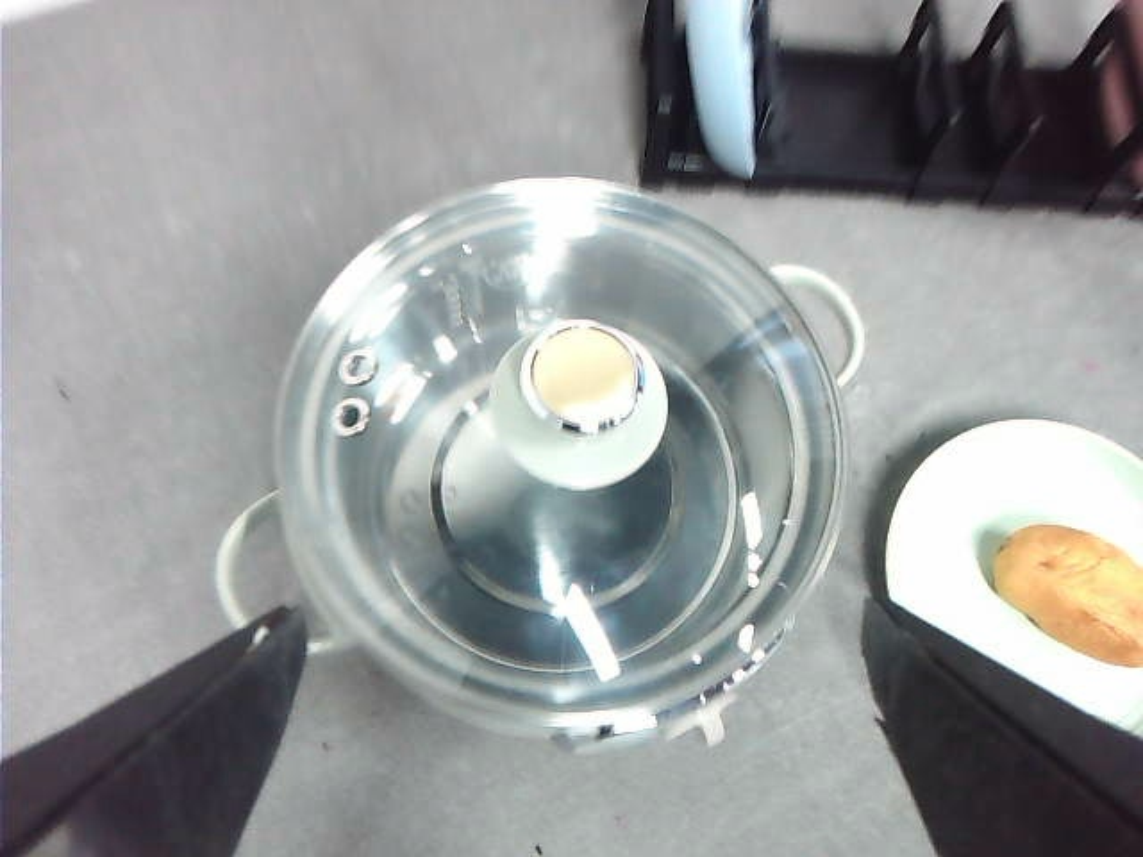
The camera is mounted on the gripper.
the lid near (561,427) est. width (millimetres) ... 244
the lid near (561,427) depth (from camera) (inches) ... 11.6
